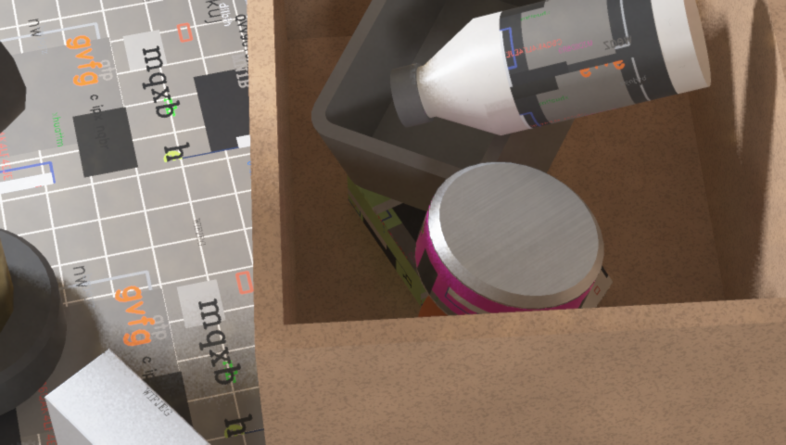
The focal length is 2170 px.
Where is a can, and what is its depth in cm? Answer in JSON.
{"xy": [507, 243], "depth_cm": 100.3}
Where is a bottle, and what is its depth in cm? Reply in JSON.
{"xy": [556, 64], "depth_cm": 102.9}
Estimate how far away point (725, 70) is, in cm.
115.5
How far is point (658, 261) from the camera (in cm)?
120.9
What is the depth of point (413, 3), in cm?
116.9
